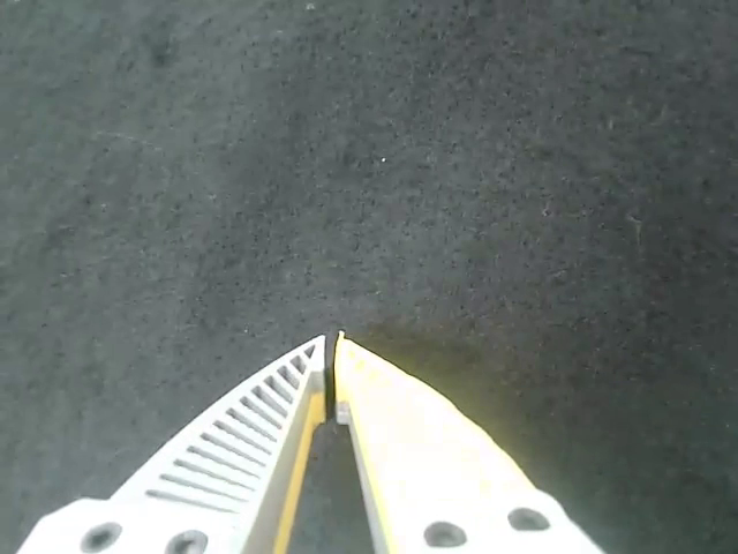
Under 2.8 in from the camera, the surface at x=224, y=247?

nope

Distance of the surface at x=351, y=518 from the lens?

5.0 in

Distance of the surface at x=104, y=427 relative to the surface at x=608, y=530?

4.9 in

what is distance of the surface at x=343, y=141 to the camera

5.5 in

What is the true 3D distance from the surface at x=431, y=182 to the surface at x=479, y=485?

3.2 in

Of the surface at x=479, y=485 and the surface at x=431, y=182, which is a longer way from the camera?

the surface at x=431, y=182

What's the camera's distance to the surface at x=104, y=427?

5.2 in

